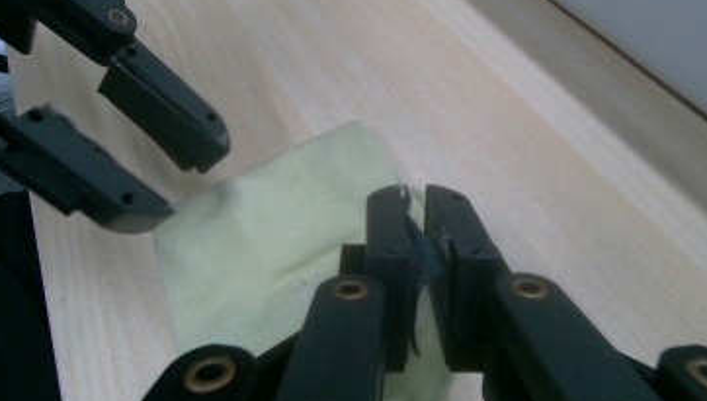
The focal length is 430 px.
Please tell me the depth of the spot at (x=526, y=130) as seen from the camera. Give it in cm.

16.4

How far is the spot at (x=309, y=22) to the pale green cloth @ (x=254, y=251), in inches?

4.7

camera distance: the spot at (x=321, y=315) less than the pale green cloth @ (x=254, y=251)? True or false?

True.

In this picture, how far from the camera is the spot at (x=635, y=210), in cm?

14.3

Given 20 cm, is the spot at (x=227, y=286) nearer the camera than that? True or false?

True.

